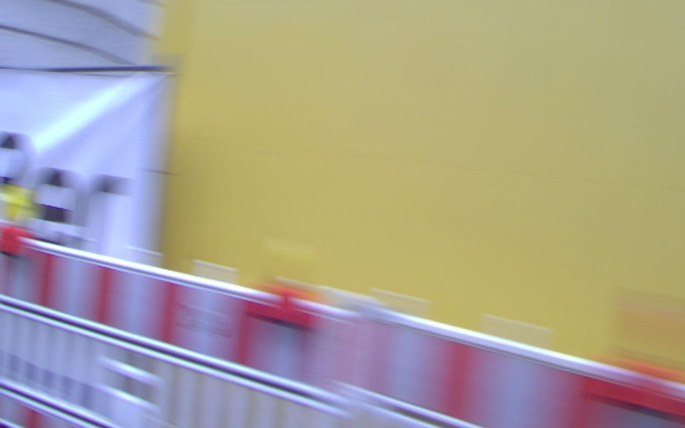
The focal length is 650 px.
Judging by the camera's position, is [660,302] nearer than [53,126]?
Yes

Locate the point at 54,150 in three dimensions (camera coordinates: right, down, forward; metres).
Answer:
(-1.48, -0.32, 3.30)

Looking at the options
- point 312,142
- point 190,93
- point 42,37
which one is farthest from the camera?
point 42,37

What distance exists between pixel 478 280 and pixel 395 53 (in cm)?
96

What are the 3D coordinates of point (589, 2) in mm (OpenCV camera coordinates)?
(895, -734, 2312)

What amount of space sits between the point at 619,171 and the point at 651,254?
0.29 meters

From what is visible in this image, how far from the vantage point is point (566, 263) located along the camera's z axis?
7.60 ft

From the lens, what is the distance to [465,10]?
2.55 m

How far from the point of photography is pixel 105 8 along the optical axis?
488 centimetres

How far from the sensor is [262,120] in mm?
3027

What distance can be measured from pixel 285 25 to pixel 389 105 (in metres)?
0.69

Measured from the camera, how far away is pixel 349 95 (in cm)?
278

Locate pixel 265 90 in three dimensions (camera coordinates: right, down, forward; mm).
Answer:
(-364, -560, 3026)

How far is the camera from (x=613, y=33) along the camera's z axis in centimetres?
227

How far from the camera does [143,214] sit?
3.10m

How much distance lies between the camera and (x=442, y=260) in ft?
8.30

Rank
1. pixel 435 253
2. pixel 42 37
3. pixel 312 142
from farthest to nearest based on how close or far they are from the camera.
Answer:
pixel 42 37 > pixel 312 142 > pixel 435 253

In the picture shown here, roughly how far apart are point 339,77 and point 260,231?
0.77m

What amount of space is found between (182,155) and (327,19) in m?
1.04

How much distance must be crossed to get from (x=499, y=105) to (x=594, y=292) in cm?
75

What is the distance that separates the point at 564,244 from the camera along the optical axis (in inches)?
91.3

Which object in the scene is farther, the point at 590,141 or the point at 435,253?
the point at 435,253

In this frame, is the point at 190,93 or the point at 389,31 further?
the point at 190,93
